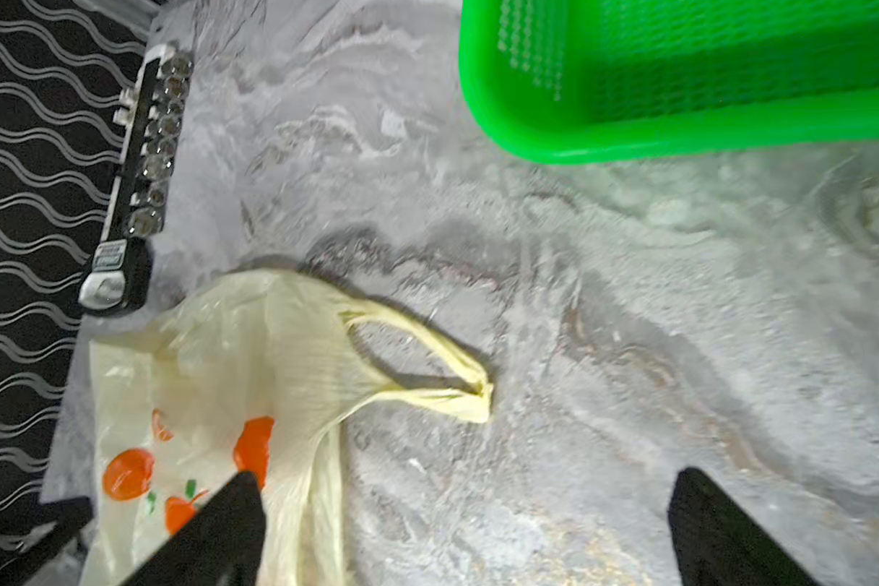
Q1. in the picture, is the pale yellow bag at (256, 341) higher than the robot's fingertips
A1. Yes

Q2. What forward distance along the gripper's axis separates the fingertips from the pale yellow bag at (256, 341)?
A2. 25 centimeters

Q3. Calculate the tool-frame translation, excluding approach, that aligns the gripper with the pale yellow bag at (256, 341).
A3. Left 18 centimeters and down 17 centimeters

